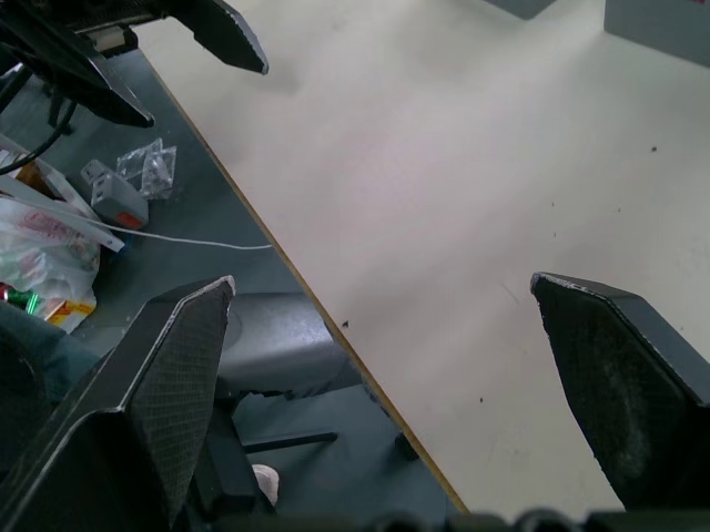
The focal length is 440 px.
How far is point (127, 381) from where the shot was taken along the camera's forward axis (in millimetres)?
62

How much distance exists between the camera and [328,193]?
231mm

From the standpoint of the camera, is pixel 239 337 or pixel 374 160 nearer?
pixel 374 160

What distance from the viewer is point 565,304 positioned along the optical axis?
0.090 metres

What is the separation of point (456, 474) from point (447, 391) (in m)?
0.029

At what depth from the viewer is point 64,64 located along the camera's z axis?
172mm

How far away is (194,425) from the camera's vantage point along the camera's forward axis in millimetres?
74

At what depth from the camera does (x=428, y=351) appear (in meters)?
0.174

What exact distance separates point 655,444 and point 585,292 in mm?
29

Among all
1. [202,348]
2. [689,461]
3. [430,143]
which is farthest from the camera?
[430,143]

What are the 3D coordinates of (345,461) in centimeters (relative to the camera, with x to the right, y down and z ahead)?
(-1.9, 39.1, 84.9)

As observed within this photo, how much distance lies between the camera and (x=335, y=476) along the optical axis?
2.785 ft

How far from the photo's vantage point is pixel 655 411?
0.064 meters

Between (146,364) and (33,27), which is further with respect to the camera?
(33,27)

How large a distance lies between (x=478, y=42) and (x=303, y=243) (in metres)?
0.149

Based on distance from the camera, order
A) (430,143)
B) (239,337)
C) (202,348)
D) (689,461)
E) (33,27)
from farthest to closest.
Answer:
(239,337)
(430,143)
(33,27)
(202,348)
(689,461)

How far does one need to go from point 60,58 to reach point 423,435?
0.206 metres

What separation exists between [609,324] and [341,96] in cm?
22.1

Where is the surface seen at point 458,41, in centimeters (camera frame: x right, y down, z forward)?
(5.9, -12.7, 24.5)

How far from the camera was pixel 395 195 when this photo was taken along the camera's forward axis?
21.5 cm

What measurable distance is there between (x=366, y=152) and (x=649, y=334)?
0.607 ft

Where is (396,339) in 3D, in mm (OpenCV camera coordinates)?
(17, 32, 182)

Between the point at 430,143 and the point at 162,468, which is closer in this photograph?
the point at 162,468
